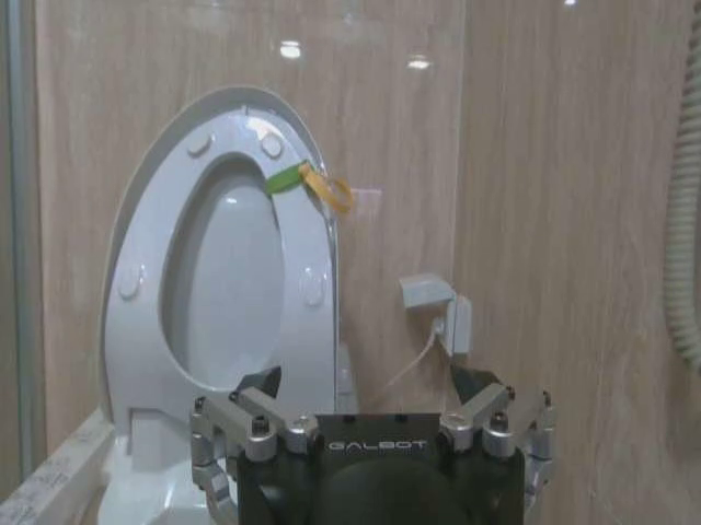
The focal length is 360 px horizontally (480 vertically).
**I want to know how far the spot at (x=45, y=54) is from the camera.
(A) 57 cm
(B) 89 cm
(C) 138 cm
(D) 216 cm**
B

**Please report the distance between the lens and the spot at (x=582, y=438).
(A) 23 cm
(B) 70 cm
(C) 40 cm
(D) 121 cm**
C

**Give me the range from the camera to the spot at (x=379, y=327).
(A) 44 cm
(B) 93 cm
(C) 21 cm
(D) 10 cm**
B

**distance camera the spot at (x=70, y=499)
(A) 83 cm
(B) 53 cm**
B

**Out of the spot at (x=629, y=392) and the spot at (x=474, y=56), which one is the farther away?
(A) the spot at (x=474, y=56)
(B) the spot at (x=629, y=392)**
A

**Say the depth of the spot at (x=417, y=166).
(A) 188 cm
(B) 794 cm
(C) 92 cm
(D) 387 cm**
C

